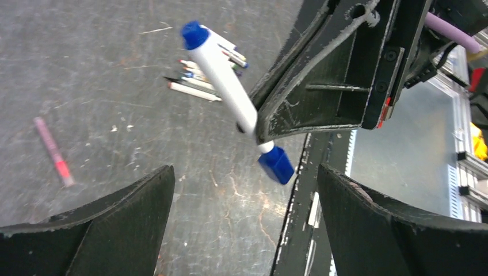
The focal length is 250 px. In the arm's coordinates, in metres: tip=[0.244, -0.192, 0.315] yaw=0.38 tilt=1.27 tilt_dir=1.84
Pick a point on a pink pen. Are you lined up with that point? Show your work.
Pink pen: pixel (61, 167)
Spot straight below the gripper: (185, 211)
Gap right in the picture ≈ -0.190 m
Gap up in the picture ≈ 0.058 m
Picture right, in the arm's axes = (cos(yaw), sin(yaw)) = (cos(0.38), sin(0.38)) = (0.929, 0.371)
Picture up, in the arm's axes = (-sin(yaw), cos(yaw)) = (-0.371, 0.929)
Move = gap right × picture right + gap up × picture up = -0.190 × (0.929, 0.371) + 0.058 × (-0.371, 0.929) = (-0.198, -0.017) m
New position = tip + move = (0.244, -0.192) + (-0.198, -0.017) = (0.046, -0.209) m
Distance to move = √((-0.198)² + (-0.017)²) = 0.199 m
Lined up (within 0.02 m)? 0.199 ≥ 0.02, so no
